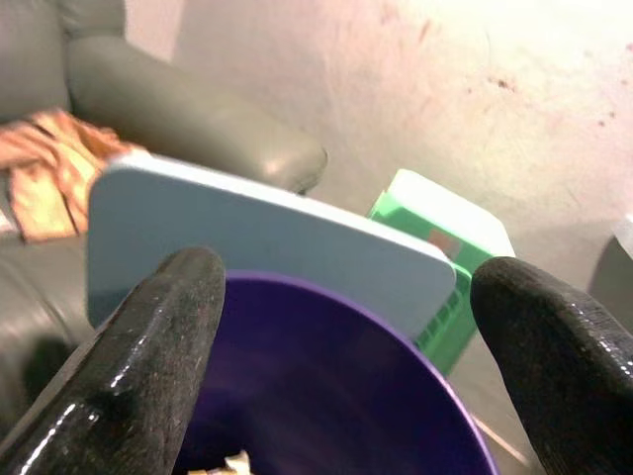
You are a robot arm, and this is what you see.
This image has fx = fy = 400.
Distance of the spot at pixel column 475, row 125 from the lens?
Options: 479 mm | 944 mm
944 mm

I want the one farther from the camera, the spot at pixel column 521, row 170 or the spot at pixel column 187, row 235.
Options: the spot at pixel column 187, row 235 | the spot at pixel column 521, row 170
the spot at pixel column 521, row 170

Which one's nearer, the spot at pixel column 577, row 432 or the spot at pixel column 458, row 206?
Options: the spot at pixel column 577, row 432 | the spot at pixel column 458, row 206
the spot at pixel column 577, row 432

